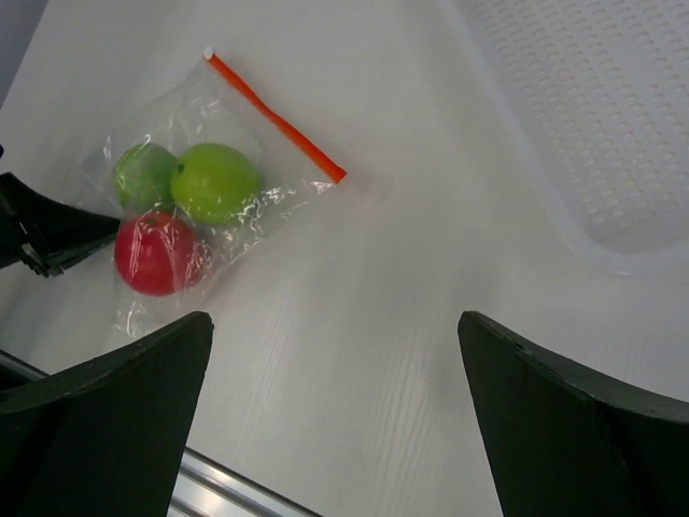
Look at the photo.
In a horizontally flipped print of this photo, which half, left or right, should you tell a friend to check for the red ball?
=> Right
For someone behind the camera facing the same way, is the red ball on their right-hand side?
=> No
